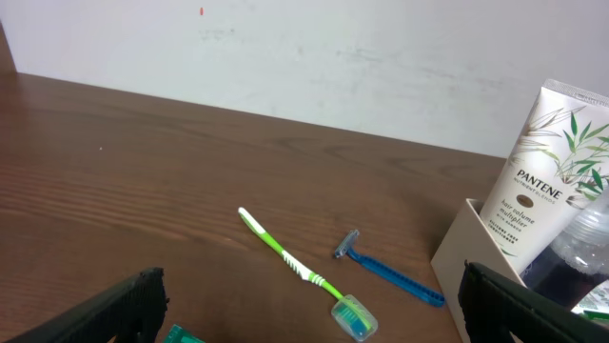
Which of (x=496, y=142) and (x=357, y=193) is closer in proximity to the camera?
(x=357, y=193)

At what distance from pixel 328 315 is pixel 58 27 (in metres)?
0.667

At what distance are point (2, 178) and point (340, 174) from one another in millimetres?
418

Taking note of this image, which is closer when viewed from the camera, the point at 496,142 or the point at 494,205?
the point at 494,205

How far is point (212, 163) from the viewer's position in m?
0.445

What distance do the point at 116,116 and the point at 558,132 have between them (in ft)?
1.919

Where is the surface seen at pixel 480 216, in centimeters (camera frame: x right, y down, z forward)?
(16.0, 4.1, 28.4)

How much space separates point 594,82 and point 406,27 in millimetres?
361

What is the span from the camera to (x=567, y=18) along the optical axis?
50.3 centimetres

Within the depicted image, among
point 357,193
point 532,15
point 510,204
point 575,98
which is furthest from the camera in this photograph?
point 532,15

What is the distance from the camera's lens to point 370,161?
531 millimetres

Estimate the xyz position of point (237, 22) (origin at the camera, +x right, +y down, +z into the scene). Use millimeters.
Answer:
(-121, -258, 532)

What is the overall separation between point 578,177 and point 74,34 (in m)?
0.747

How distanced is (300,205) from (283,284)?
12.4cm

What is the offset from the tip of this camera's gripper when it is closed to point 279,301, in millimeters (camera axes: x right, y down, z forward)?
(-24, 82, 181)

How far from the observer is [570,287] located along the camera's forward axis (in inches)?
9.76

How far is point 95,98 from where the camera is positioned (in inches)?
21.99

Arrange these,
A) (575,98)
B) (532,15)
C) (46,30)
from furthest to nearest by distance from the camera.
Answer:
(46,30) → (532,15) → (575,98)

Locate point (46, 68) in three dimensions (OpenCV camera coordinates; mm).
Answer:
(-503, -200, 589)

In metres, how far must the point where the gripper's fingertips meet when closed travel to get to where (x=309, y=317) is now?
0.195

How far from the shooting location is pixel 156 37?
0.551 m

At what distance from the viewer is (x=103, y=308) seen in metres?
0.068

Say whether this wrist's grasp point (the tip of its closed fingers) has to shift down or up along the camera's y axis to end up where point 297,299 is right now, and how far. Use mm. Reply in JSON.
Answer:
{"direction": "down", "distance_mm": 82}

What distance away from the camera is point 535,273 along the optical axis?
10.37 inches

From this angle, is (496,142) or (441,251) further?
(496,142)

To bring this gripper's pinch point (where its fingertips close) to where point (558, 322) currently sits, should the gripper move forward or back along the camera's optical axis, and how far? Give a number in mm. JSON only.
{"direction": "back", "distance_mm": 35}

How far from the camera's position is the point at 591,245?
238 millimetres
